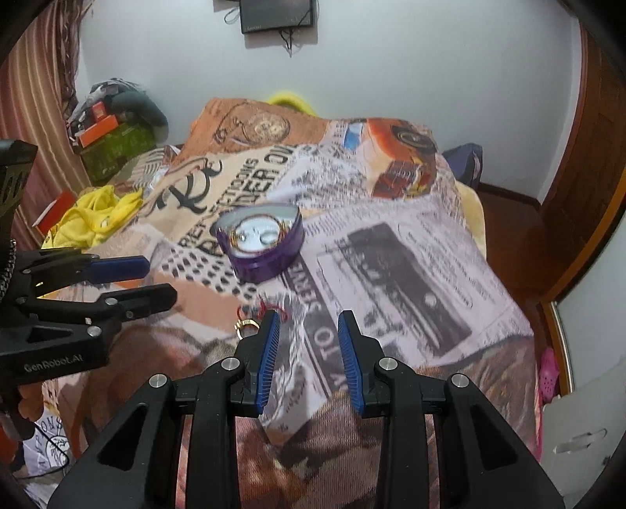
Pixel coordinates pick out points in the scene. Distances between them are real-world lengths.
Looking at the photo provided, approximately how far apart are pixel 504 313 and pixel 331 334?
184 mm

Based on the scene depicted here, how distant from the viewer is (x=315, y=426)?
131mm

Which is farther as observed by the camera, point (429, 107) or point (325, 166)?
point (429, 107)

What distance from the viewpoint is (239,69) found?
3.508 ft

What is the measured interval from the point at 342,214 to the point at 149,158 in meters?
1.08

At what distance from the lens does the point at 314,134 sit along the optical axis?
23.94 inches

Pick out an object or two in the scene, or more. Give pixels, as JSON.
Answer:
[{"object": "dark screen", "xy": [276, 14]}]

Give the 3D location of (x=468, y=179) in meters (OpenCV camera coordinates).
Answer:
(0.918, -0.442, 1.076)

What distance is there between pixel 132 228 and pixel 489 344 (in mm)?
421

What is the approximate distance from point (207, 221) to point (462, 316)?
316 mm

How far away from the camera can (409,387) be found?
0.212ft

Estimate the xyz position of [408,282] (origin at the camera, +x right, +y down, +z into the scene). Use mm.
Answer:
(99, 23, 217)

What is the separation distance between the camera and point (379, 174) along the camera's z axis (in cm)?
38.1

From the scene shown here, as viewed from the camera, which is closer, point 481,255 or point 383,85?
point 481,255

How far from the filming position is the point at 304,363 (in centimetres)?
17.1

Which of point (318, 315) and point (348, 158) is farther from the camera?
point (348, 158)

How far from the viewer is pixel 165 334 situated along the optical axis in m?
0.18

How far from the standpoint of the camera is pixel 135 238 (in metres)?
0.25
